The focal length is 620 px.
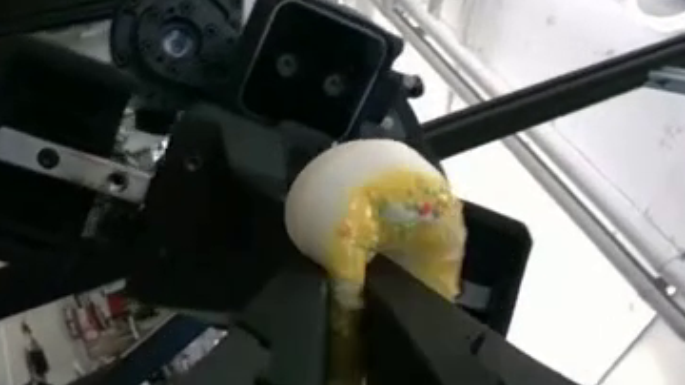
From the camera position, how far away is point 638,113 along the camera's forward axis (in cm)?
276.0

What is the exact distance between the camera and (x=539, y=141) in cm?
288.3

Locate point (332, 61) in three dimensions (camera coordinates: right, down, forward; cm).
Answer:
(-0.4, -4.6, 21.6)

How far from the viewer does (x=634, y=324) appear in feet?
9.50

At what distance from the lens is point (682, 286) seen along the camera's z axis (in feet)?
7.92

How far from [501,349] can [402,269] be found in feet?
0.09

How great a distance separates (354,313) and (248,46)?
0.458 ft

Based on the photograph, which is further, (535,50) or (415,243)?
(535,50)

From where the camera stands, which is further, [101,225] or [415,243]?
[101,225]

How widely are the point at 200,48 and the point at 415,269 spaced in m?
0.17

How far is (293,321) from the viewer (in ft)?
0.25

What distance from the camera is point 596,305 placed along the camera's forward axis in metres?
3.05

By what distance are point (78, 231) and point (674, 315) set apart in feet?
8.75

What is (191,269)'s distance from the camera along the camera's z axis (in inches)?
6.06

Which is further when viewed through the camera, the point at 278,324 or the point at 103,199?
the point at 103,199

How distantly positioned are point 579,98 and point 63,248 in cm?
54.7

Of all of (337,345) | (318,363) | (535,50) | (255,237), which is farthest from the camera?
(535,50)

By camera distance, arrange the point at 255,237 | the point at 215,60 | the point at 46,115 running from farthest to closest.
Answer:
the point at 215,60 → the point at 46,115 → the point at 255,237

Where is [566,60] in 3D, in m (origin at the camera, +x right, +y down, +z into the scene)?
(1.009, -0.605, 2.869)

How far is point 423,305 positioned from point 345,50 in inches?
5.78

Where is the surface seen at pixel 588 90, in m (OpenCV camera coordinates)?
(0.237, -0.099, 0.614)

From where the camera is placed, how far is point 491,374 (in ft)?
0.22

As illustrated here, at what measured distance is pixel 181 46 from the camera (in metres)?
0.25
